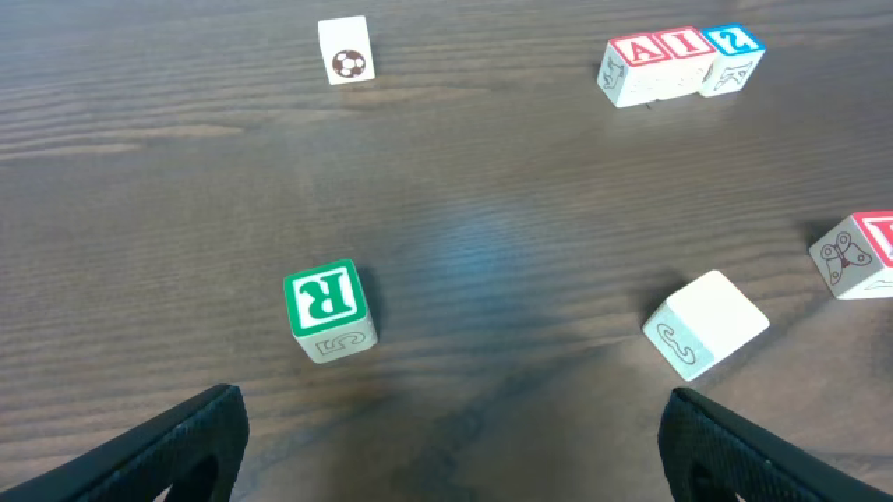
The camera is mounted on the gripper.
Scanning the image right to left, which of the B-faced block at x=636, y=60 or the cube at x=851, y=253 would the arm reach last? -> the B-faced block
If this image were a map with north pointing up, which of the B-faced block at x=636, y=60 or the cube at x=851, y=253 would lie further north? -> the B-faced block
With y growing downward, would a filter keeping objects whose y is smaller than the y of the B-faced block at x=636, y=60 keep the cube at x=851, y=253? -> no
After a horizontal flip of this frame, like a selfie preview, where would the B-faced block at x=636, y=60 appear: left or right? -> left
